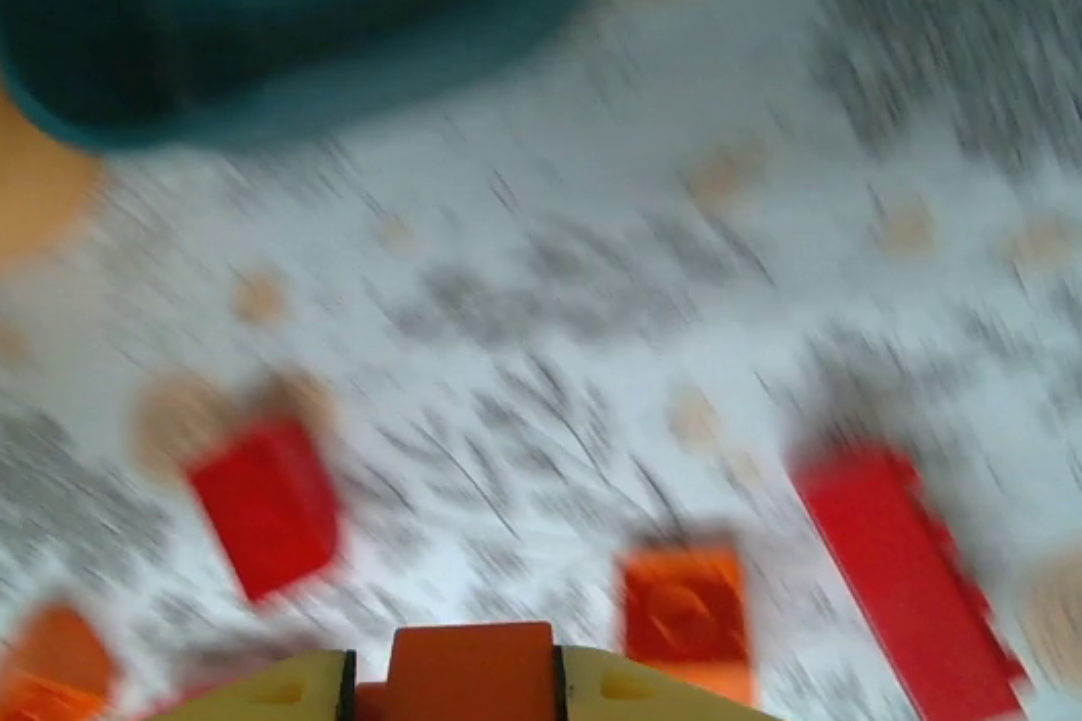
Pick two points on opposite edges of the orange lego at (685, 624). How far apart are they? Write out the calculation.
Actual span ≈ 2.9 cm
Edges: (624, 629), (745, 621)
Span in pixels = sqrt((745 - 624)^2 + (629 - 621)^2) = 121 px
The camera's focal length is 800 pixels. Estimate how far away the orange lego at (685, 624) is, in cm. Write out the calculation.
Distance from the camera = focal length * actual span / span in pixels = 800 * 2.9 / 121 = 19.2 cm
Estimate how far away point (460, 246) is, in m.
0.23
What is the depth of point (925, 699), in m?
0.17
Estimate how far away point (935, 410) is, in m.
0.20
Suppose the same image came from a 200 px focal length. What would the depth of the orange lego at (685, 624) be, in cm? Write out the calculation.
Distance from the camera = focal length * actual span / span in pixels = 200 * 2.9 / 121 = 4.8 cm
